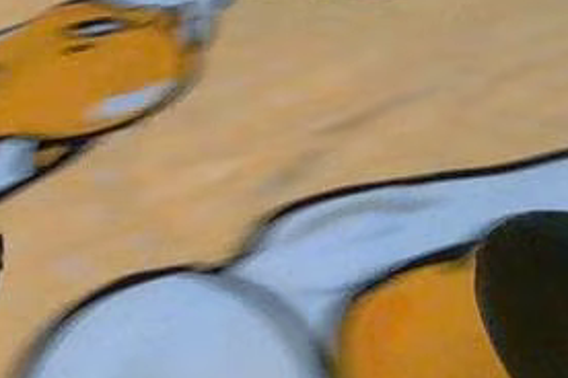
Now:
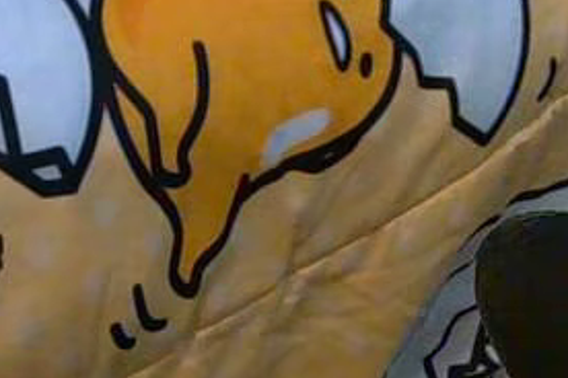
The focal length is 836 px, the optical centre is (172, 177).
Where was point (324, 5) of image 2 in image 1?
out of view
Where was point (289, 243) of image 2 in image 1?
out of view
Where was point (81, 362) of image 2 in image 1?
out of view
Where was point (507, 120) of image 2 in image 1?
out of view
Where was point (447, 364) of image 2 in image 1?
out of view
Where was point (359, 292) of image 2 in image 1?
out of view
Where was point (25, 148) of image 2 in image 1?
out of view
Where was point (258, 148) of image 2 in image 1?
out of view
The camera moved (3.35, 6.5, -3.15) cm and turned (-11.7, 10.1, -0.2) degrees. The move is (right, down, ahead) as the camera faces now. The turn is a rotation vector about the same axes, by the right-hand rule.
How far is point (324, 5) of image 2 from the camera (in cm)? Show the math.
Same point in image 1: out of view, so can't triangulate
Depth: about 36.3 cm
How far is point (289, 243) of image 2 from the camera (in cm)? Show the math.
Same point in image 1: out of view, so can't triangulate
Depth: about 36.3 cm
